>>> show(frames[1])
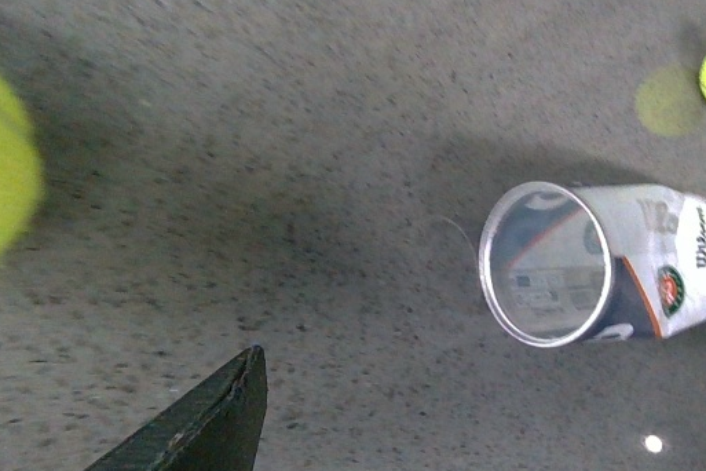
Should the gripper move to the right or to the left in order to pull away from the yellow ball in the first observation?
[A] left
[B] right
[B] right

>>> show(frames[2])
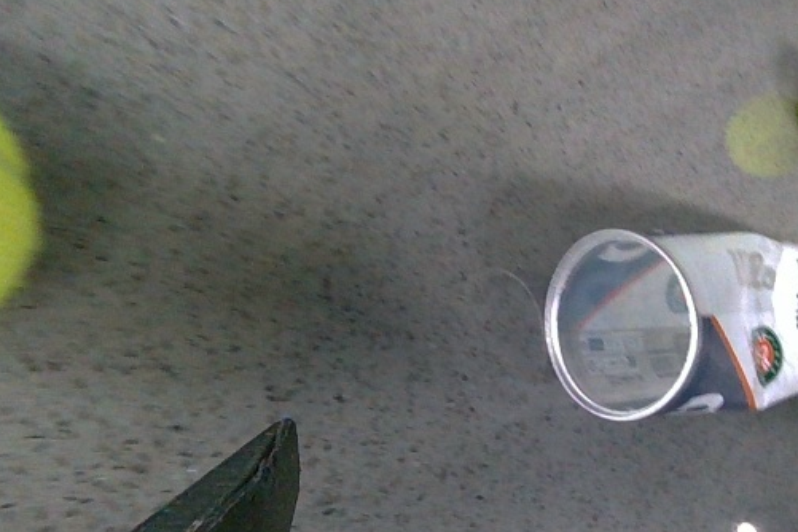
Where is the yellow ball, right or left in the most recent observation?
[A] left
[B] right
[A] left

